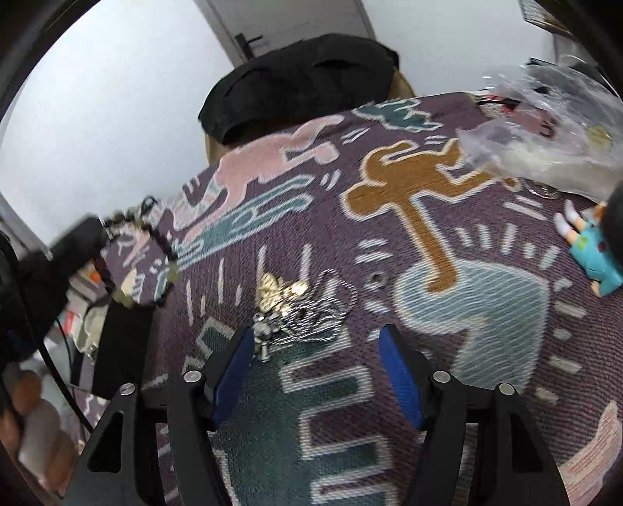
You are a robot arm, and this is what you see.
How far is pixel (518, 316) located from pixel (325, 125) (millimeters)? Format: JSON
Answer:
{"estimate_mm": 325}
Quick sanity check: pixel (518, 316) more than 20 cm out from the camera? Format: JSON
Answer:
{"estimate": false}
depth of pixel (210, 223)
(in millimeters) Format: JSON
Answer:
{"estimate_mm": 287}
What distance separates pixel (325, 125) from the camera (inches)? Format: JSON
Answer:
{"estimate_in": 11.9}
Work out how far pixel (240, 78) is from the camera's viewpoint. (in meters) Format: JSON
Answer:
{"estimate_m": 0.406}
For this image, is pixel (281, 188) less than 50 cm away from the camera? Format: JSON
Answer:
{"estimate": true}
